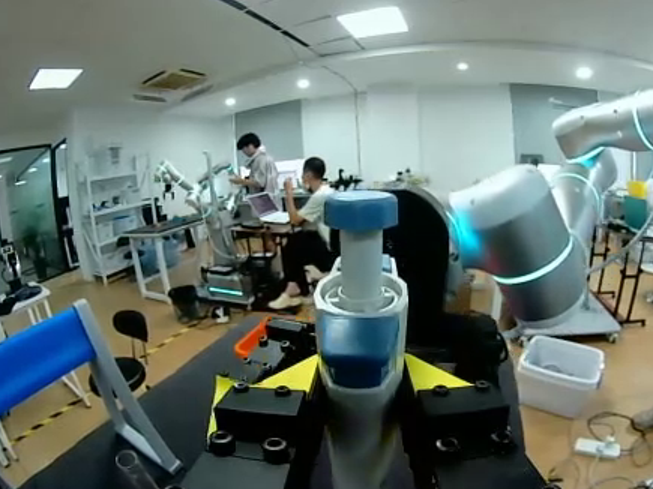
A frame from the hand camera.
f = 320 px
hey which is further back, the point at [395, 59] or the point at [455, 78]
point at [455, 78]

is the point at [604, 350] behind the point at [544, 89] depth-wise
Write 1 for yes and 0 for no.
0

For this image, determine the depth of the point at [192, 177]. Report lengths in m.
5.5

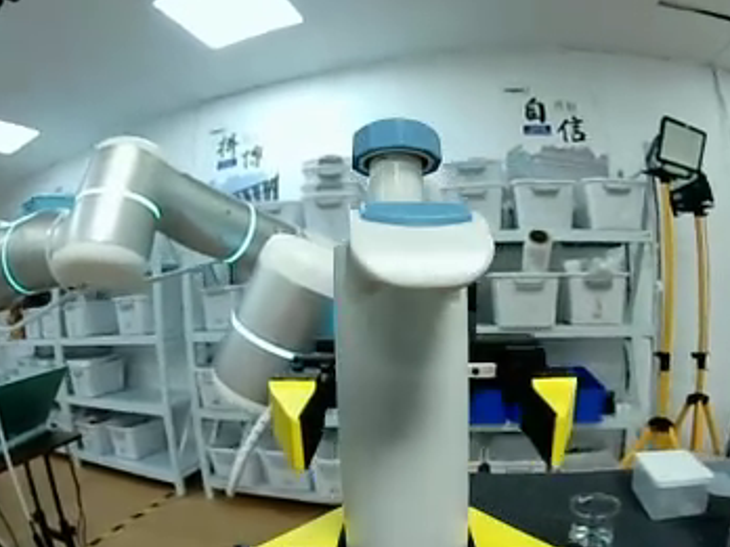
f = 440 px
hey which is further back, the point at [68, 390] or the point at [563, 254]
point at [68, 390]

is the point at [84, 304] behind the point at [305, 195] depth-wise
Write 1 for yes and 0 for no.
1

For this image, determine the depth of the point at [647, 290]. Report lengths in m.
1.9

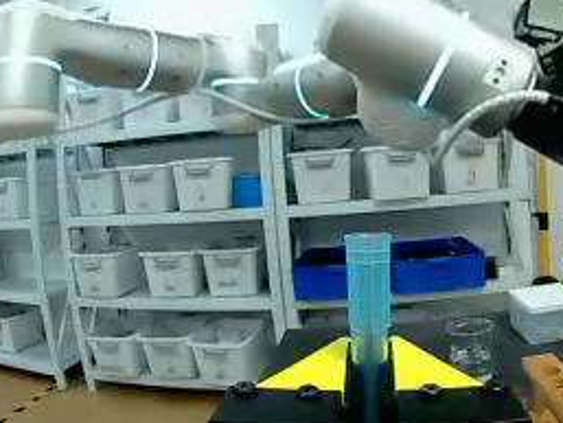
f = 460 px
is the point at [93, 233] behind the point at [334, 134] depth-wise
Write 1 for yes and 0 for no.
1

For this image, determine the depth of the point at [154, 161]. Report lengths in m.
2.7

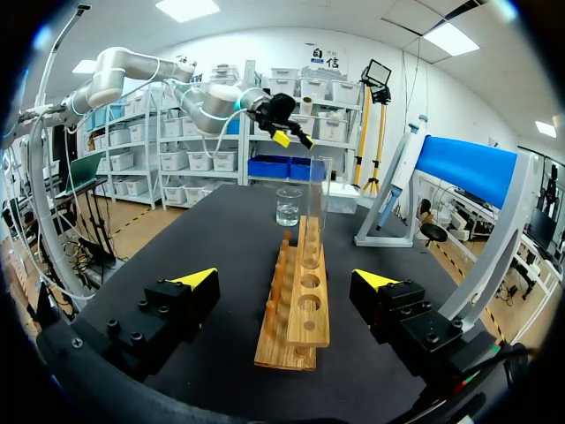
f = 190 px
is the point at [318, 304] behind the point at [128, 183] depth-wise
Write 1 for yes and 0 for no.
0

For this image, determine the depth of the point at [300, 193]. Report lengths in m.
0.5

